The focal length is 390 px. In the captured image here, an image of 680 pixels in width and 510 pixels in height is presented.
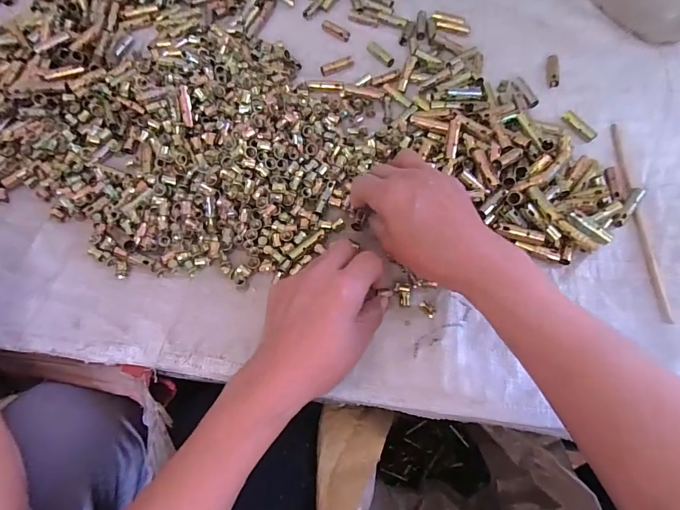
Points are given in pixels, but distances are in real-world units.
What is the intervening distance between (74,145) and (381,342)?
38.1cm

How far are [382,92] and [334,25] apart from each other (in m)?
0.131

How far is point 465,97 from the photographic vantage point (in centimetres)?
41.5

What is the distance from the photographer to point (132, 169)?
41.4 cm

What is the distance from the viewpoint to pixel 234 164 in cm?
37.7

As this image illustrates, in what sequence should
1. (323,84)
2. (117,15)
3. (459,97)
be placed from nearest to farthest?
(459,97), (323,84), (117,15)

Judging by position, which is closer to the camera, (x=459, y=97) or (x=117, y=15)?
(x=459, y=97)

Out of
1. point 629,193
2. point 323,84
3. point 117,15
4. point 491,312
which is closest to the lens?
point 491,312

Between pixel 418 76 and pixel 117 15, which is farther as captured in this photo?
pixel 117 15

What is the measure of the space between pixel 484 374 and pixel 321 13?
0.486 meters

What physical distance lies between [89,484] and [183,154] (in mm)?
307

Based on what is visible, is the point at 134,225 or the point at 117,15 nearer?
the point at 134,225

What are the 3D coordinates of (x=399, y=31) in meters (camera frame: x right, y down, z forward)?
(0.075, -0.280, 0.493)

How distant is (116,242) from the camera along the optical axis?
36.7cm

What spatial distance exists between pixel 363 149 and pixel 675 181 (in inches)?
12.05

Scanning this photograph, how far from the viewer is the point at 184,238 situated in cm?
37.0

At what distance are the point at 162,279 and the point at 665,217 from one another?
46.6 centimetres

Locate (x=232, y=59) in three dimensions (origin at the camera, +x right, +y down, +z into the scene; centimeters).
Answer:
(-11.9, -21.7, 43.8)

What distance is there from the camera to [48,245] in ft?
1.243

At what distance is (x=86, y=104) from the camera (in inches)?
16.93

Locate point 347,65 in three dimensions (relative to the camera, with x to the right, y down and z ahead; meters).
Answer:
(0.009, -0.228, 0.475)

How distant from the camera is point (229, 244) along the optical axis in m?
0.370

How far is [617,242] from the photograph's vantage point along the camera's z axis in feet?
1.191
